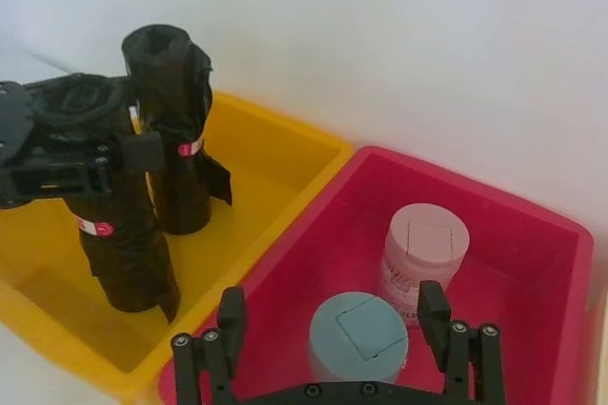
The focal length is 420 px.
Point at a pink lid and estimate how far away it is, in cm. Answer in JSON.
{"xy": [426, 240], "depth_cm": 25.4}
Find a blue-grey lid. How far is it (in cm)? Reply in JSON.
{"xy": [358, 333], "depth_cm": 20.4}
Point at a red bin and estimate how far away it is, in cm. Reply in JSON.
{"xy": [524, 267], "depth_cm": 31.5}
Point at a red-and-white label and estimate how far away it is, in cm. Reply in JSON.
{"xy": [98, 227], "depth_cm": 23.5}
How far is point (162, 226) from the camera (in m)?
0.34
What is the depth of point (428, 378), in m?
0.27
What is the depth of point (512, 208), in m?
0.30
